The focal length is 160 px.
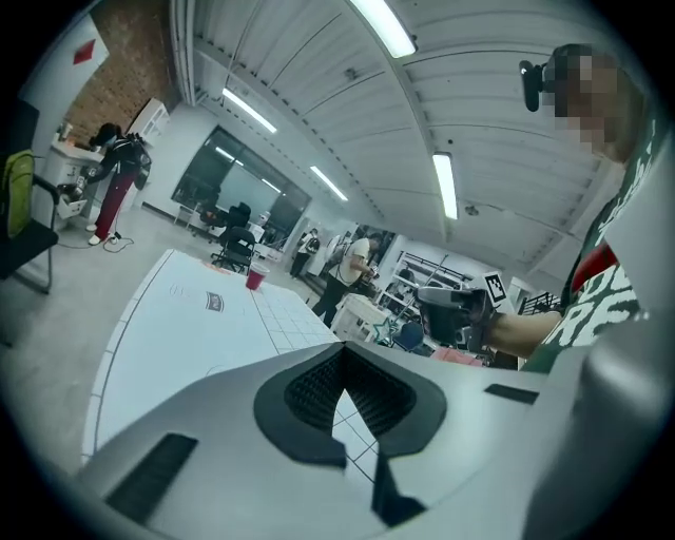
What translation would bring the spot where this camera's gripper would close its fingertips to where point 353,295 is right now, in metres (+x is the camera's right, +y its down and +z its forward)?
(0.178, 0.359, 2.115)

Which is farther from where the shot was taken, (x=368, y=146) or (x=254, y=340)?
(x=368, y=146)

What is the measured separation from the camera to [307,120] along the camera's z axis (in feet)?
7.062

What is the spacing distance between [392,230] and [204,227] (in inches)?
199.81

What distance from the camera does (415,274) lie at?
11.278 ft

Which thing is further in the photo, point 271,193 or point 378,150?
point 271,193

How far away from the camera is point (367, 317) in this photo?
2046mm

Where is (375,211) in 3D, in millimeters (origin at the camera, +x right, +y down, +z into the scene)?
(1006, -1582, 4353)

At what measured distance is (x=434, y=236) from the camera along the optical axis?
143.70 inches

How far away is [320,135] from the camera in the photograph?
96.11 inches

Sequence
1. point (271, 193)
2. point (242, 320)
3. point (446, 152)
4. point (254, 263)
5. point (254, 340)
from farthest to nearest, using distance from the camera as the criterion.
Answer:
point (271, 193), point (446, 152), point (254, 263), point (242, 320), point (254, 340)

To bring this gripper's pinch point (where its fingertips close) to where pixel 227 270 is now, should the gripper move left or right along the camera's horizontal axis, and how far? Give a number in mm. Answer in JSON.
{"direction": "left", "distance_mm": 472}

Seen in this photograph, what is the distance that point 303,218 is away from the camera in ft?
16.297

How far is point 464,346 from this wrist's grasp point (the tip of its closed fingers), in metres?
0.262

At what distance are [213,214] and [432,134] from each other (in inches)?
171.42

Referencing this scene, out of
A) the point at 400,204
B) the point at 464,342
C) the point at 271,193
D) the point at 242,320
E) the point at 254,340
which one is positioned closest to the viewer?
the point at 464,342

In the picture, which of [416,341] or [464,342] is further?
[416,341]

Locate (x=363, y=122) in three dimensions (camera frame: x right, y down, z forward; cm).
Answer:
(31.8, -203.0, 178.0)

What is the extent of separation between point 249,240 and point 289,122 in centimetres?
212.5

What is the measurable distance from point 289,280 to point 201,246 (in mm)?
2258

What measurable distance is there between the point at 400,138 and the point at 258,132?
11.809 ft

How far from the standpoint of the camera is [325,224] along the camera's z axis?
5389 mm

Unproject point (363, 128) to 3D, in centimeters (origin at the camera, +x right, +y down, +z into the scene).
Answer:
(32.8, -201.5, 187.0)

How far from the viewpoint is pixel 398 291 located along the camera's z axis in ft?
11.726

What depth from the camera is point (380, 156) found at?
229.6 cm

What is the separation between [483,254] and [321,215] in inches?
185.93

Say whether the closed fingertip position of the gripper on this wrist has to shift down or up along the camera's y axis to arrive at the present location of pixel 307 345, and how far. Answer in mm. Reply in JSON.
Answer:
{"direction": "down", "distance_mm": 175}
